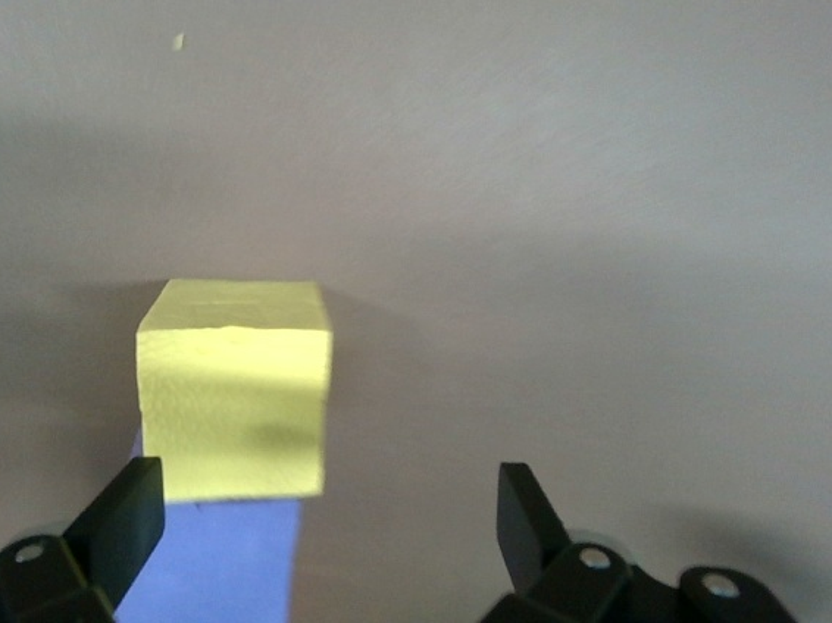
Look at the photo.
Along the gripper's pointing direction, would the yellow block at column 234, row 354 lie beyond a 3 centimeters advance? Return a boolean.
false
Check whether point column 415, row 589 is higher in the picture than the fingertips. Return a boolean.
false
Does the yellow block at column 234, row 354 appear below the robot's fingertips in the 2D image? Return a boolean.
false
